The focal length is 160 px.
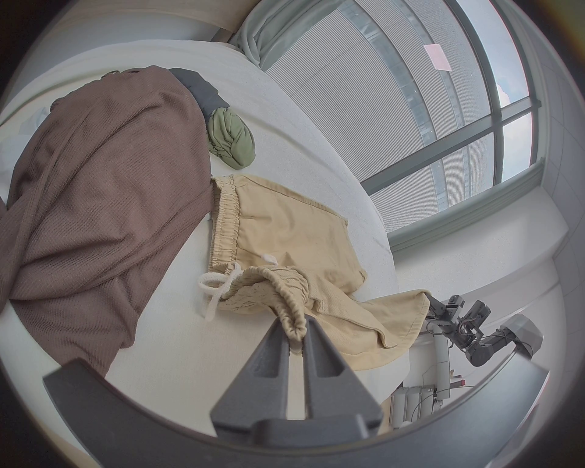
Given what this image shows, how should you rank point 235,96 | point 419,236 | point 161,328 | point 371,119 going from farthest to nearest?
point 419,236 > point 371,119 > point 235,96 > point 161,328

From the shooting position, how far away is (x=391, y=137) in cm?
105.2

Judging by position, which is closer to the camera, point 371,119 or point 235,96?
point 235,96

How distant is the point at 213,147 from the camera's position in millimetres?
237

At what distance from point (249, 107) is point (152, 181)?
1.321 feet

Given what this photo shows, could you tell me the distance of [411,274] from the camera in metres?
1.659

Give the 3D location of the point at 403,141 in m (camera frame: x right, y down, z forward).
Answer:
(0.947, -0.794, 1.060)

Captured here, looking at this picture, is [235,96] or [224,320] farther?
[235,96]

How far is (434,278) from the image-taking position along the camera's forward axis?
1.449m

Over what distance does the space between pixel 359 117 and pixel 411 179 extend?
770 mm

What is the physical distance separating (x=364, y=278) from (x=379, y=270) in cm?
32.9

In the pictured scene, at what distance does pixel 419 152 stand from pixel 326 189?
1.287 metres

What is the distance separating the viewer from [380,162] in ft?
4.124

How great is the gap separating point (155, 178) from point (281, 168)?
0.978ft

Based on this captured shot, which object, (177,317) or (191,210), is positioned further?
(191,210)

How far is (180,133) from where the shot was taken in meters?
0.158

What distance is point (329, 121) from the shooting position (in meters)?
1.022

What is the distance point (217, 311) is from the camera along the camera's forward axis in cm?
16.4

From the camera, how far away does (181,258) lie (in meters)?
0.158

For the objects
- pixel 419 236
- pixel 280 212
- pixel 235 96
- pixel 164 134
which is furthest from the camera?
pixel 419 236

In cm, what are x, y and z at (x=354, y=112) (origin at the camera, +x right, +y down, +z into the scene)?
(45.8, -90.8, 95.0)

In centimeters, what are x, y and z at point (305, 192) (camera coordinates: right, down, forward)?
(3.6, -11.4, 42.2)

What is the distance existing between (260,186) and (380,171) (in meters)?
1.482
